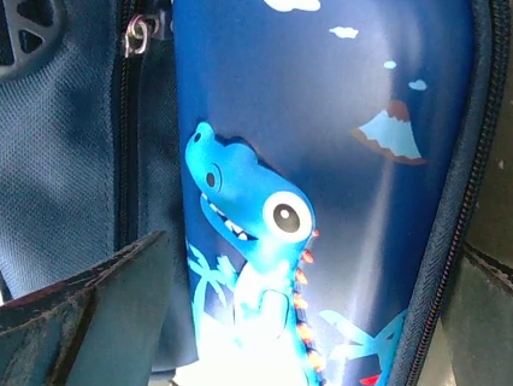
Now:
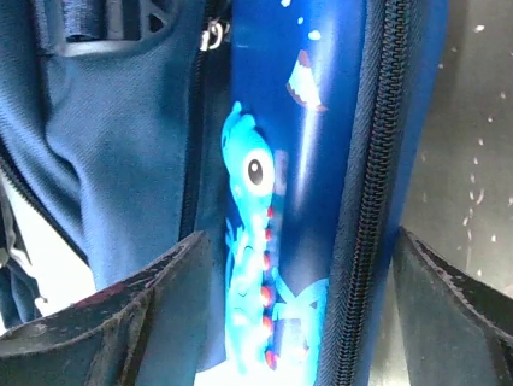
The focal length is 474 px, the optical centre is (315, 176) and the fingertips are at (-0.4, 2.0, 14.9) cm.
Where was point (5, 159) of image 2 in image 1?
out of view
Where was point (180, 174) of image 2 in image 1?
[108, 202]
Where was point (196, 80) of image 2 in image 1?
[121, 92]
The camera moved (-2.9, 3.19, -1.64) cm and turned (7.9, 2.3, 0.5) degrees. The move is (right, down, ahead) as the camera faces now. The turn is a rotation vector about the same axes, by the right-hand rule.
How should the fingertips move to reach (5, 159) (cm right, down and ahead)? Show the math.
In image 1: out of view, so can't triangulate
Depth by eye ≈ 15.9 cm
Right of the camera ≈ -10.6 cm
Down from the camera ≈ -0.6 cm
Offset = (right, down, depth) - fingertips = (-10.6, -0.6, 15.9) - (-0.4, 2.0, 14.9) = (-10.2, -2.6, 1.0) cm
Between the fingers? no
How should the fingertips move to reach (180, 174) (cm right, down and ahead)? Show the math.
In image 1: (108, 202)
Lens distortion: small
Corrected for the turn = (108, 202) rotated by (-7.9, -2.3, -0.5) degrees = (81, 272)
Shift in x = 81 - 180 = -99 px
Pixels from centre = 81 - 315 = -234 px
Depth = (focal length * move right - pixels from centre * move ahead) / shift = (474 * (-2.9) - (-234) * (-1.64)) / (-99) = (-1374.6 - 383.76) / (-99) = -1758.36 / (-99) = 17.8 cm
Right of the camera = (x - centre x) * depth / focal length = (180 - 315) * 17.8 / 474 = -5.1 cm
Down from the camera = (y - centre y) * depth / focal length = (174 - 176) * 17.8 / 474 = -0.1 cm
Offset = (right, down, depth) - fingertips = (-5.1, -0.1, 17.8) - (-0.4, 2.0, 14.9) = (-4.7, -2.1, 2.9) cm
Between the fingers? no
